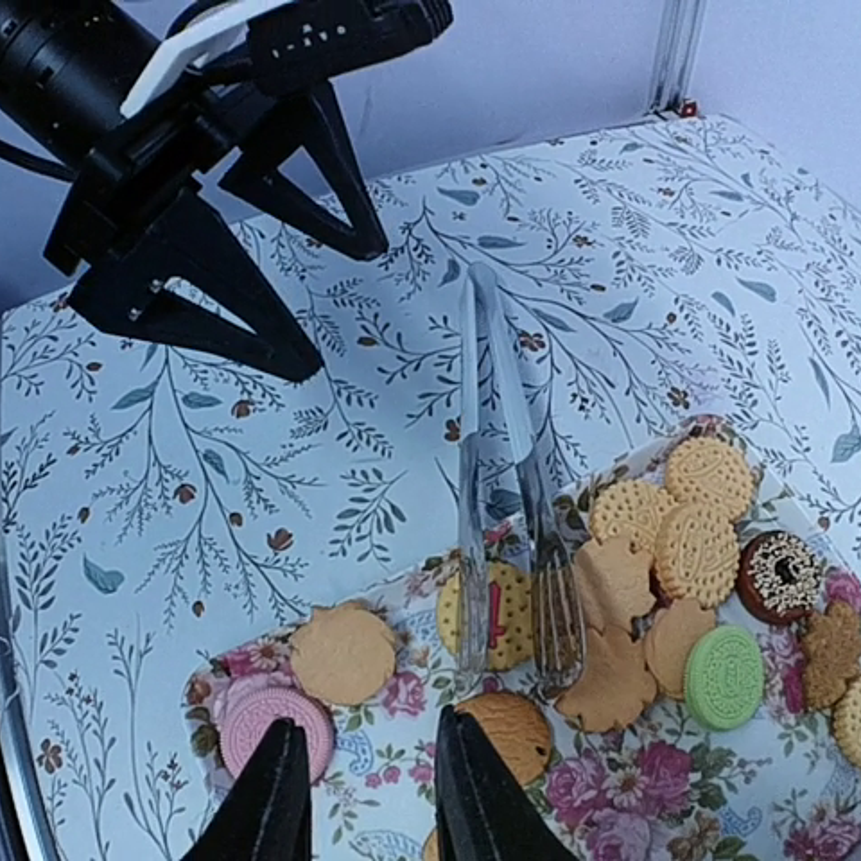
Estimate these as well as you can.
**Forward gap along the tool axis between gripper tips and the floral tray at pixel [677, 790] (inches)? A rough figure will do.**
2 inches.

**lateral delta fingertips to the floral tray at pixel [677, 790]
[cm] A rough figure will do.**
13 centimeters right.

